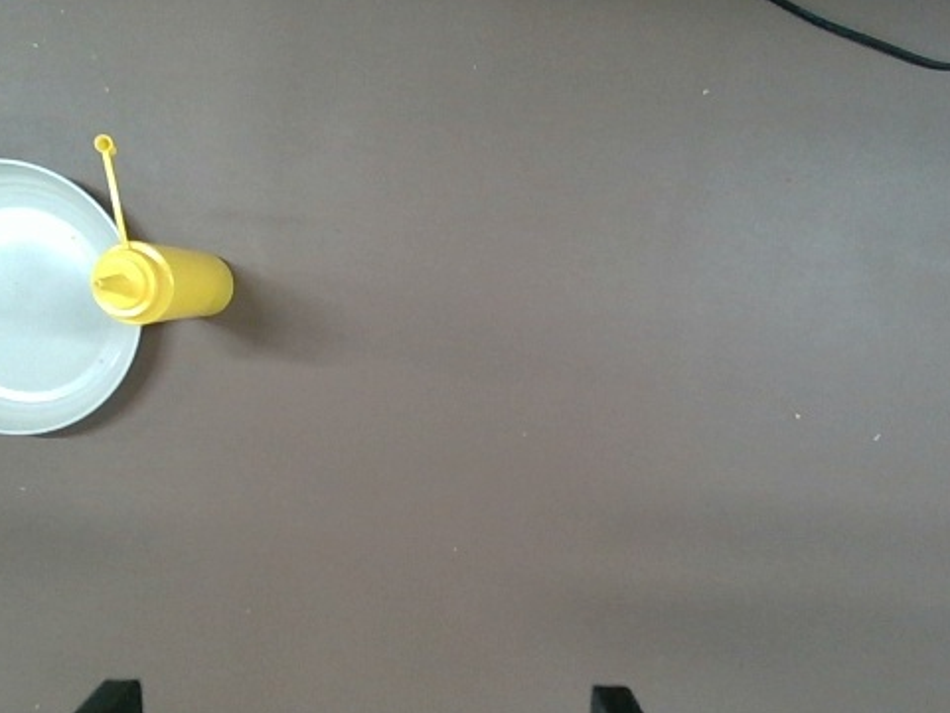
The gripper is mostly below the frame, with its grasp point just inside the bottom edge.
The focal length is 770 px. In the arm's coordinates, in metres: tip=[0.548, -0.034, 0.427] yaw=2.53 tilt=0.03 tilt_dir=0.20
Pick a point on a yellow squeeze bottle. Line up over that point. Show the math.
Yellow squeeze bottle: pixel (145, 283)
Where the gripper would land: (414, 427)
Error right in the image ≈ -0.145 m
Error up in the image ≈ 0.102 m
Image right, in the arm's axes = (cos(yaw), sin(yaw)) = (cos(2.53), sin(2.53)) = (-0.819, 0.574)
Image up, in the arm's axes = (-sin(yaw), cos(yaw)) = (-0.574, -0.819)
Move = error right · image right + error up · image up = -0.145 · (-0.819, 0.574) + 0.102 · (-0.574, -0.819) = (0.060, -0.167) m
Target = tip + move = (0.548, -0.034) + (0.060, -0.167) = (0.608, -0.201) m
Length of the move = √(0.060² + (-0.167)²) = 0.177 m
Lined up to begin with (within 0.02 m)? 0.177 ≥ 0.02, so no
